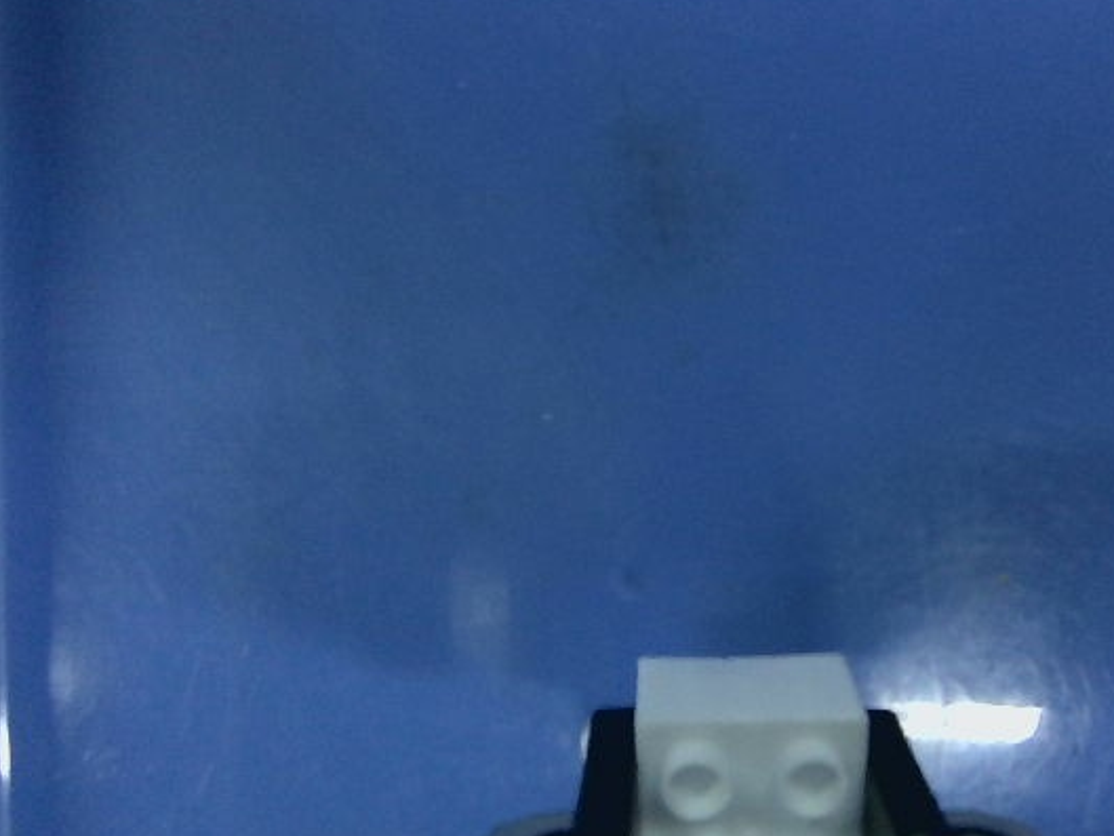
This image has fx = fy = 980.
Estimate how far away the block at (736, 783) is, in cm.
13.6
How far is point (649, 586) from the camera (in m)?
0.177
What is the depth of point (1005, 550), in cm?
17.9
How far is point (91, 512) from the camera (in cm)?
17.2
